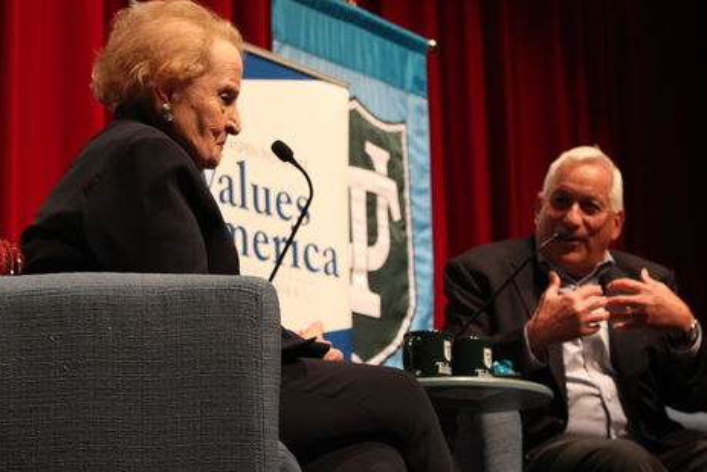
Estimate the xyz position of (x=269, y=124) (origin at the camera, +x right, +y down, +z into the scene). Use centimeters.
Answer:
(-21, -28, 340)

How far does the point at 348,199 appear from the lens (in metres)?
3.82

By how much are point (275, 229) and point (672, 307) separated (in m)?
0.97

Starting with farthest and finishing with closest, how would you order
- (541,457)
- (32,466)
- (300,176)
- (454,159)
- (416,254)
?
(454,159) > (416,254) > (300,176) > (541,457) > (32,466)

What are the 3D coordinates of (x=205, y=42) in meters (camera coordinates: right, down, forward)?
(-0.25, -0.33, 2.32)

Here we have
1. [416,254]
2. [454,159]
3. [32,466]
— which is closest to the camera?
[32,466]

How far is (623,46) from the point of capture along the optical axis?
19.2 ft

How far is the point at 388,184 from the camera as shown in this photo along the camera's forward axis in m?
4.05

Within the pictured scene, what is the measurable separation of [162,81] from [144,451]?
2.91 ft

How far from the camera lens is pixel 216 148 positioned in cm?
231

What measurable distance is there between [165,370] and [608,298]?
1.58 meters

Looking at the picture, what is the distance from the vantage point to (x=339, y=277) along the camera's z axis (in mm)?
3552

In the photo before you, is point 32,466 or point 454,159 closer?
point 32,466

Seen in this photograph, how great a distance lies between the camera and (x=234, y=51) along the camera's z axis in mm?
2367

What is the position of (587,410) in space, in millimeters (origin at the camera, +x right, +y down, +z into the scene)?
(533, 397, 3108)

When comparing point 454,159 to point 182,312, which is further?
point 454,159

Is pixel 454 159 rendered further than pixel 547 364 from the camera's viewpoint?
Yes

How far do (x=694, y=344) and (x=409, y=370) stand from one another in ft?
3.14

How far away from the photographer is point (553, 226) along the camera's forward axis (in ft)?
10.8

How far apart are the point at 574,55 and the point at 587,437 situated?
2862 millimetres

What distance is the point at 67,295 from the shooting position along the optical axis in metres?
1.58

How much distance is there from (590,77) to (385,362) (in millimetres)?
2239

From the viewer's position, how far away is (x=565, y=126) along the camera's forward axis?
5.47 meters
